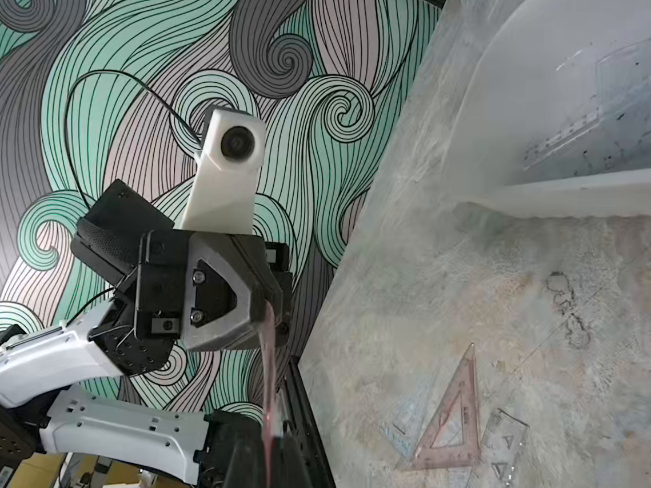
[request] Is the spot at x=312, y=465 more than 820 mm from where the picture was taken? Answer in JSON.
[reply] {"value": false}
[request] I need the actual distance from the spot at x=318, y=125 to the spot at x=158, y=99, not the on-screen one. Use millimetres. Answer in JSON.
[reply] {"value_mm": 309}
[request] does the spot at x=650, y=112 sit closer to the lens than the spot at x=158, y=99 does
Answer in JSON.
[reply] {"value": true}
